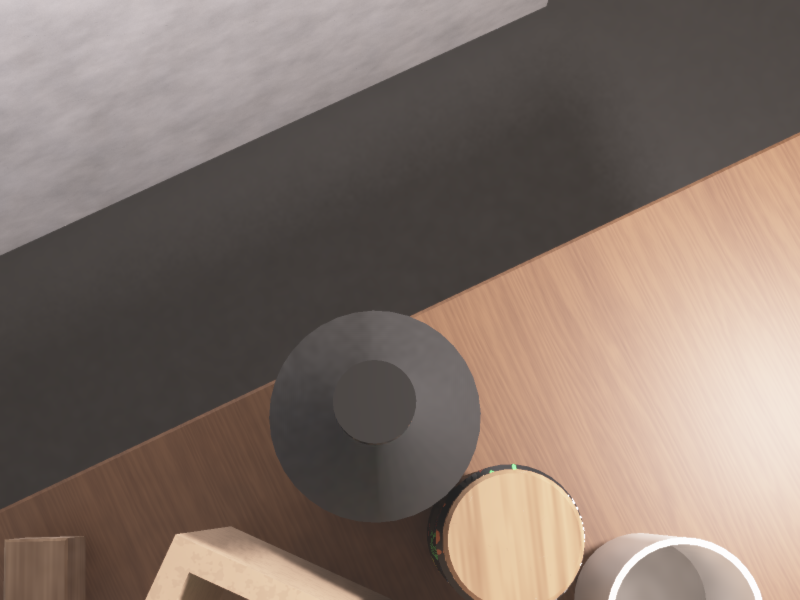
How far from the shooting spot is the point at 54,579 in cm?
74.3

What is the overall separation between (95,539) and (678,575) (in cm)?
33.5

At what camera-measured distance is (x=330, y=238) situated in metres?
1.45

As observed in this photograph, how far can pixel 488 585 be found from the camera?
647mm

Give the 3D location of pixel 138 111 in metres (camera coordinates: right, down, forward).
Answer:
(-0.231, -0.166, 1.221)

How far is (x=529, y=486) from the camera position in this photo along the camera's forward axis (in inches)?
25.74

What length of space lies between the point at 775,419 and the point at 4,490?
868mm

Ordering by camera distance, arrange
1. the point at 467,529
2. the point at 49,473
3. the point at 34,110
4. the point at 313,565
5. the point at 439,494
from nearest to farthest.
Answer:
the point at 439,494 < the point at 467,529 < the point at 313,565 < the point at 34,110 < the point at 49,473

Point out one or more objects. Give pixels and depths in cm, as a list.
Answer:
- jar (507,535): 65.0 cm

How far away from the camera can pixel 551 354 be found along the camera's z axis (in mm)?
814

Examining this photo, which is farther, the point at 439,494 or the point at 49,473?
the point at 49,473

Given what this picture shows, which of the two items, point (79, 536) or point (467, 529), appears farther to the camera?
point (79, 536)

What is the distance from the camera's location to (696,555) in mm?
759

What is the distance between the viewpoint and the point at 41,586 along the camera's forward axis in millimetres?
743

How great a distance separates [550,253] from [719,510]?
0.587 ft

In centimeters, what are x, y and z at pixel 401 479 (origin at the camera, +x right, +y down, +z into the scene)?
(0.1, 7.0, 54.3)

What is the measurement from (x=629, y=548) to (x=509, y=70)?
0.85 m

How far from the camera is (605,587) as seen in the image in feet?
2.29
